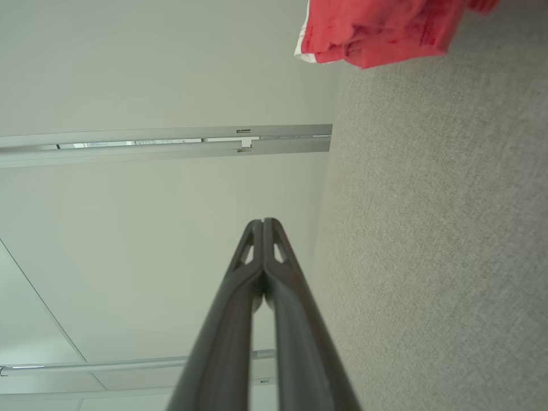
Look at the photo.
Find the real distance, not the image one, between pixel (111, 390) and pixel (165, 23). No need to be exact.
146 cm
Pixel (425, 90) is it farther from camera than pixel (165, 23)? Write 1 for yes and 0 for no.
0
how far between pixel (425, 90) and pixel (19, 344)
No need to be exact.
145 cm
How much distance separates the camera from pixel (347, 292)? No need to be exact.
34 cm
